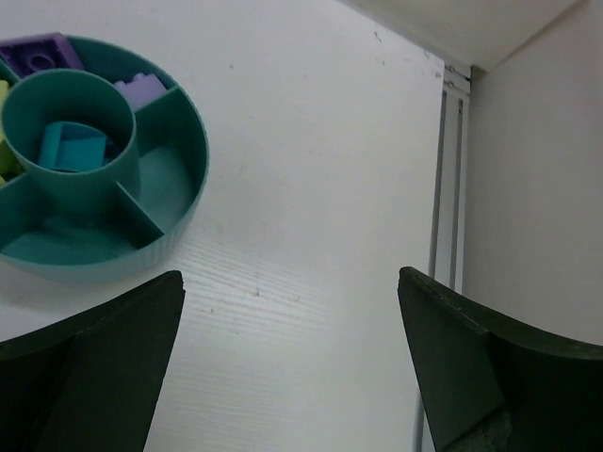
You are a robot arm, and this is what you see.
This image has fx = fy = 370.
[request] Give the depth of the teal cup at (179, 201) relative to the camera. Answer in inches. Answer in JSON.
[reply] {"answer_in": 11.8}
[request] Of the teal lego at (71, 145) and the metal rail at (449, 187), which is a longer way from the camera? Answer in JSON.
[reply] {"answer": "metal rail"}
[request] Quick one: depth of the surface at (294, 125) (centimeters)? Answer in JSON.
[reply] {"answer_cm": 39.3}
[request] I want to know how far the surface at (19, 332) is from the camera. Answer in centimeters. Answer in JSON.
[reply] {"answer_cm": 25.6}
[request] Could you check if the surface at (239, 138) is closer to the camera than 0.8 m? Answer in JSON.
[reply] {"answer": true}
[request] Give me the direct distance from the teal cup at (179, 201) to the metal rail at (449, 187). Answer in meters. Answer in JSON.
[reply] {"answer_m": 0.332}
